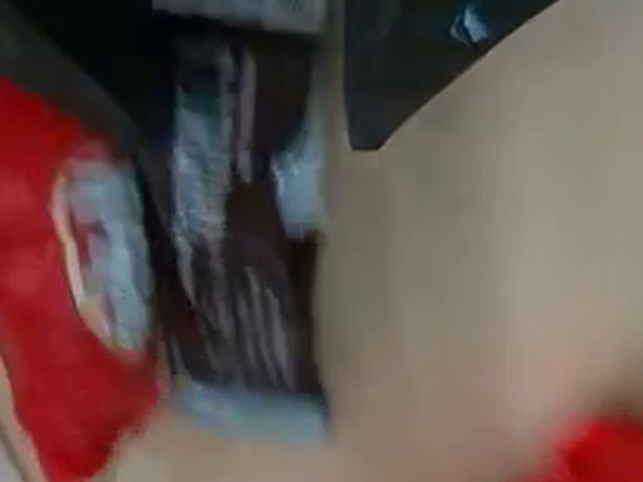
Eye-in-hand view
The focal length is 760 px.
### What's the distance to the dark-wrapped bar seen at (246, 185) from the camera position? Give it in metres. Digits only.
0.110

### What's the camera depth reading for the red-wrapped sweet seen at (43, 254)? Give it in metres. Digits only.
0.116

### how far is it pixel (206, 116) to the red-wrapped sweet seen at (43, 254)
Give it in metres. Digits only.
0.035

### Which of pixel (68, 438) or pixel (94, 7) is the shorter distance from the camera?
pixel (94, 7)

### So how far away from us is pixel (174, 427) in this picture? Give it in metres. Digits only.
0.158

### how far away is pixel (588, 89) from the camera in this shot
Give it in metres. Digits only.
0.111

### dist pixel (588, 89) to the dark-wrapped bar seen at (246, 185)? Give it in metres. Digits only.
0.052

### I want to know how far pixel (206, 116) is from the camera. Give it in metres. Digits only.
0.105

